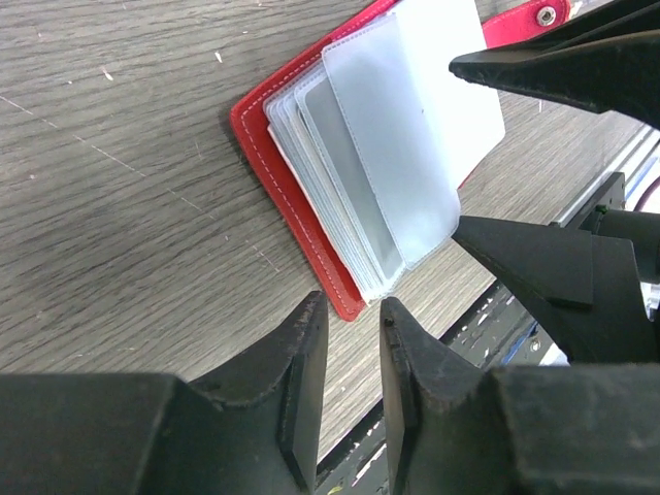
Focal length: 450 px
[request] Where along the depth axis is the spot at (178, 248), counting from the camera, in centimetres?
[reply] ~14.4 cm
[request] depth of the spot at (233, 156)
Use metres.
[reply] ~0.152 m
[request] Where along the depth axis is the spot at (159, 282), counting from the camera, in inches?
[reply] ~5.6 in
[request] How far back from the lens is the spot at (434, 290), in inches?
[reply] ~9.8 in
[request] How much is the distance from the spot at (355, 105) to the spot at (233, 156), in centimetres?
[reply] ~4.7 cm
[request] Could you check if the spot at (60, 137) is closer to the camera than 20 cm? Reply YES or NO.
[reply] YES
